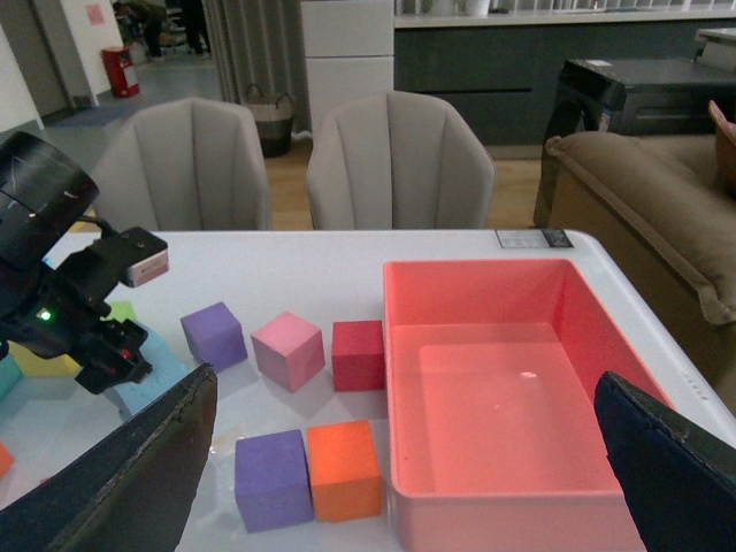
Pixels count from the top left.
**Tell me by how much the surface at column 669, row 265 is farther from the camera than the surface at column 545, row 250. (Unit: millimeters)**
173

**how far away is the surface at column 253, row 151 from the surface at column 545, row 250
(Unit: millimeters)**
707

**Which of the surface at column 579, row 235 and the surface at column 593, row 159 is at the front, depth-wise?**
surface at column 579, row 235

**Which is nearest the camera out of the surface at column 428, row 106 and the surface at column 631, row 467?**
surface at column 631, row 467

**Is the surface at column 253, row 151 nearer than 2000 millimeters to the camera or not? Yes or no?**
Yes.

